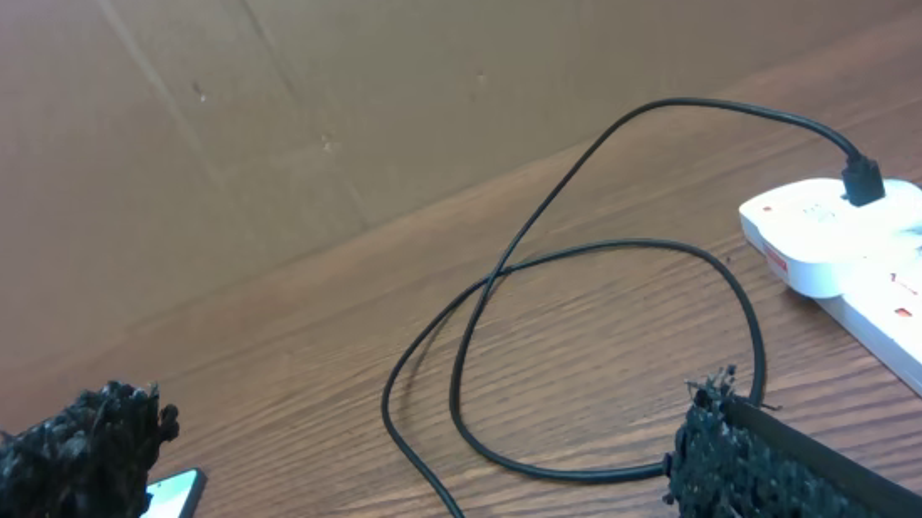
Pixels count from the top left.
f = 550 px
The remaining forward travel before the fingers are even with the white adapter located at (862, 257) is 6.0 inches.
The sideways correction needed to align the end effector with the white adapter is 8.1 inches right.
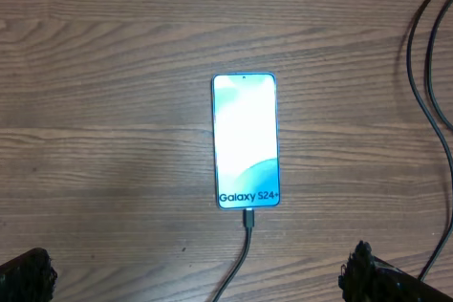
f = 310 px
The remaining forward travel before the fingers are even with the phone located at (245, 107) is 11.1 inches.
The sideways correction needed to align the end effector with the phone is 1.9 inches right.
